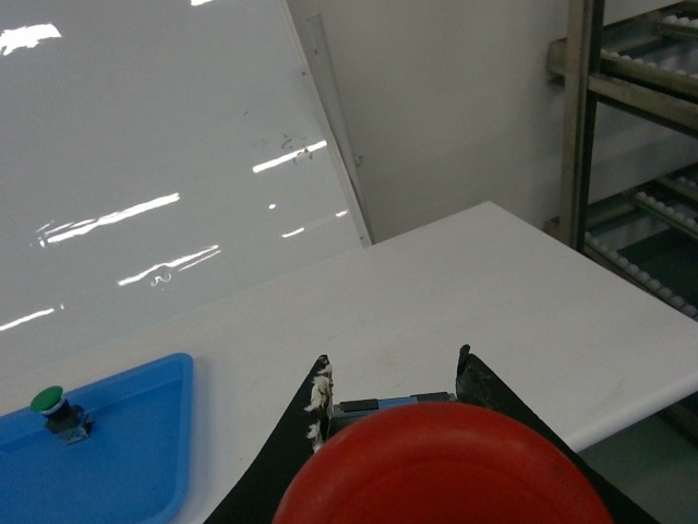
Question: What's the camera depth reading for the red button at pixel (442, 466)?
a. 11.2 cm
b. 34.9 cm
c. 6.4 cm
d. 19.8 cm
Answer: c.

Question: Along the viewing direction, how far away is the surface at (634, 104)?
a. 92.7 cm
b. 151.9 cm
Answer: a.

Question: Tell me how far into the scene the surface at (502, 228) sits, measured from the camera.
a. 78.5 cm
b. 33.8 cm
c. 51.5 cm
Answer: a.

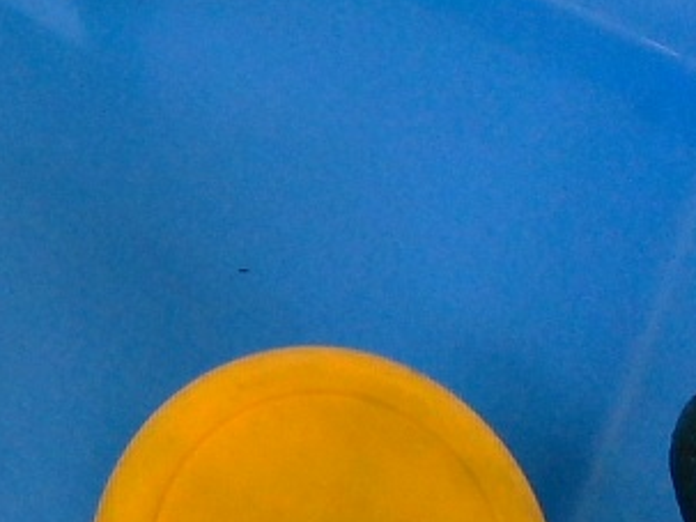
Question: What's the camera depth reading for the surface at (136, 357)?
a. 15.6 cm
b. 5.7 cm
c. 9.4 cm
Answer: a.

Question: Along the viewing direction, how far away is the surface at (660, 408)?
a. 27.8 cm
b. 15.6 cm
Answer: b.

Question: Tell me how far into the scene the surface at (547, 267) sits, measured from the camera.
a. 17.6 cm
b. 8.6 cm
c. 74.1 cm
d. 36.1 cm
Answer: a.

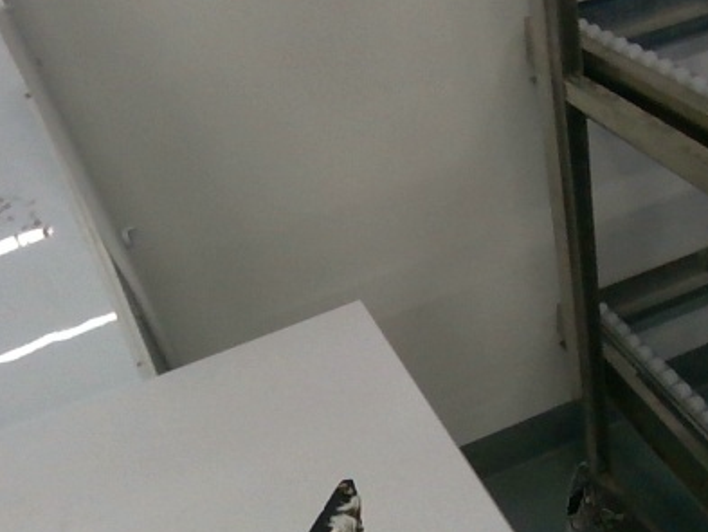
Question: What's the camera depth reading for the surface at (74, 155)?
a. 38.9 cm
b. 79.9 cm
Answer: b.

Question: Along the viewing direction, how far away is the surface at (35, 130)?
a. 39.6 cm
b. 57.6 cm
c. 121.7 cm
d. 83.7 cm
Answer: d.

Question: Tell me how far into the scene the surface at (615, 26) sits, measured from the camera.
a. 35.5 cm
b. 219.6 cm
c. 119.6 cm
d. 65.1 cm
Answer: c.

